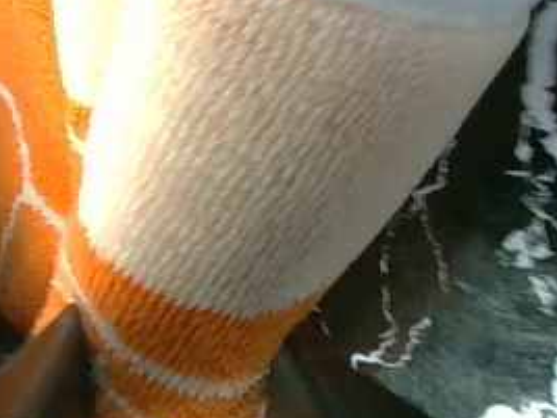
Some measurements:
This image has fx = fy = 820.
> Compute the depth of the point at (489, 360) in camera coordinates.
6.4 in
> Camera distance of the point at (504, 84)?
5.5 in
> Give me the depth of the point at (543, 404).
6.3 in
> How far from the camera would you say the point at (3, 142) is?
8.0 in
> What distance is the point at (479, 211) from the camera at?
6.0 in
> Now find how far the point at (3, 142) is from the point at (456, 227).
4.5 in
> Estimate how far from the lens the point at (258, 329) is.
4.8 in
